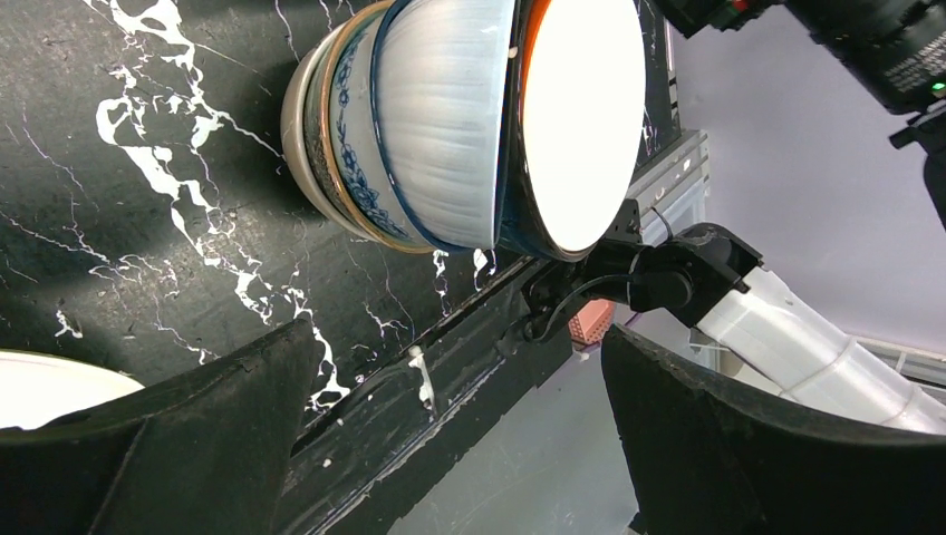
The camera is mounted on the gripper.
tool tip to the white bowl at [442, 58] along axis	8 centimetres
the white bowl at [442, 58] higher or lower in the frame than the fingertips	higher
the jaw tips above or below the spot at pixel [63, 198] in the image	below
